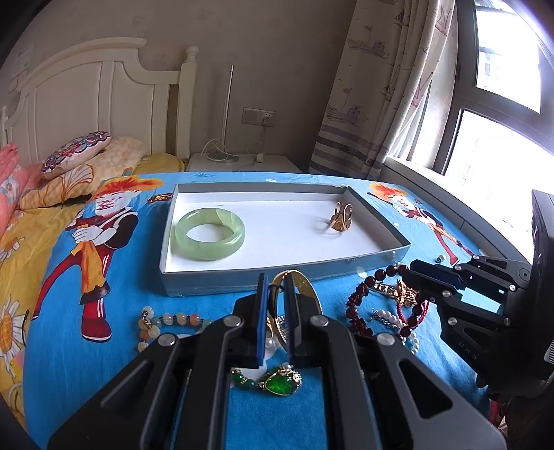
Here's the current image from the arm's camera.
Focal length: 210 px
What's the z-distance of the green pendant seen at (282, 382) from the camera, in mm? -> 117 millimetres.
the white floor seen at (284, 239) vs pixel (418, 169), which is further away -> Pixel (418, 169).
Am I right that pixel (418, 98) is closer to the camera than pixel (190, 358), or not? (Y/N) -> N.
I'm wondering how far the white floor seen at (284, 239) is from pixel (418, 98). (Unit: mm) -> 718 millimetres.
How far is pixel (268, 335) from where the picture was taken, in mm? -> 145 millimetres.
